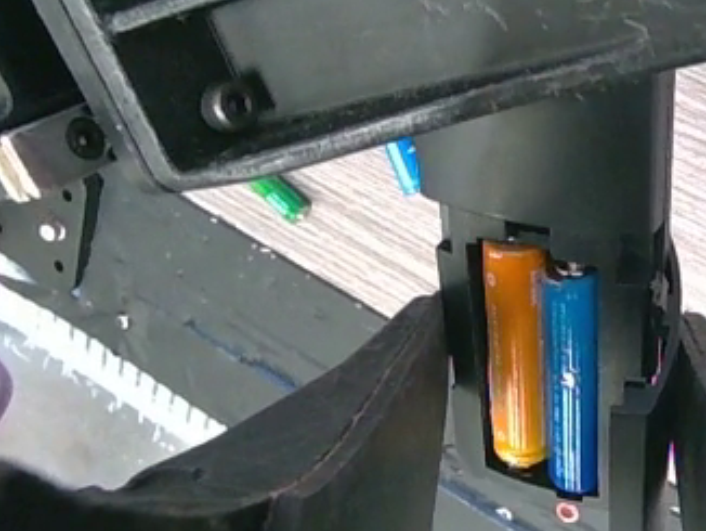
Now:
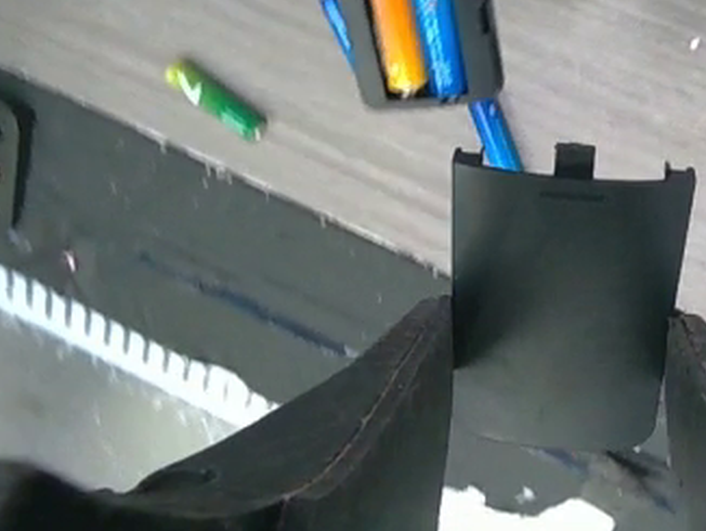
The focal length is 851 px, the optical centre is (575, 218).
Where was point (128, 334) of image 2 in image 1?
[173, 396]
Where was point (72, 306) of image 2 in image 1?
[124, 364]
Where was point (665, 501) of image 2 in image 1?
out of view
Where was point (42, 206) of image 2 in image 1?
[103, 268]
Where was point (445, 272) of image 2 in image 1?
hidden
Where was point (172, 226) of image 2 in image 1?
[218, 297]
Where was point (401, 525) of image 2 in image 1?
on the gripper
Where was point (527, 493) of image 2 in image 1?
out of view
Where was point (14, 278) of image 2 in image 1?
[74, 333]
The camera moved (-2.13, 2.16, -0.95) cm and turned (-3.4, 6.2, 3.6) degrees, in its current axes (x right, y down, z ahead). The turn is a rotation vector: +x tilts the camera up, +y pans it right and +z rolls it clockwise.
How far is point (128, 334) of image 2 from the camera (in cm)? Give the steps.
Same point in image 1: (173, 396)
Lens distortion: small
Corrected for the turn = (173, 396) rotated by (3.4, -6.2, -3.6) degrees = (71, 382)
Shift in x = 71 - 128 = -57 px
Pixels from centre = 71 - 575 = -504 px
Depth = (focal length * move right - pixels from centre * move ahead) / shift = (851 * (-2.13) - (-504) * (-0.95)) / (-57) = (-1812.63 - 478.8) / (-57) = -2291.43 / (-57) = 40.2 cm
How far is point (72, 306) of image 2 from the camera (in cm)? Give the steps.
Same point in image 1: (124, 364)
Lens distortion: small
Corrected for the turn = (124, 364) rotated by (3.4, -6.2, -3.6) degrees = (13, 353)
Shift in x = 13 - 72 = -59 px
Pixels from centre = 13 - 575 = -562 px
Depth = (focal length * move right - pixels from centre * move ahead) / shift = (851 * (-2.13) - (-562) * (-0.95)) / (-59) = (-1812.63 - 533.9) / (-59) = -2346.53 / (-59) = 39.8 cm
